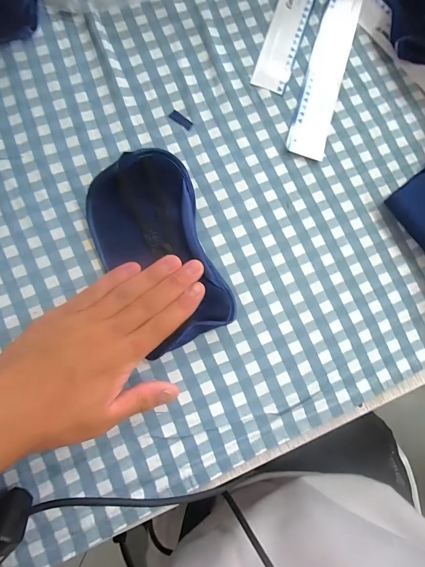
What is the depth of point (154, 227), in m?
0.230
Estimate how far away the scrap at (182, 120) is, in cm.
27.4
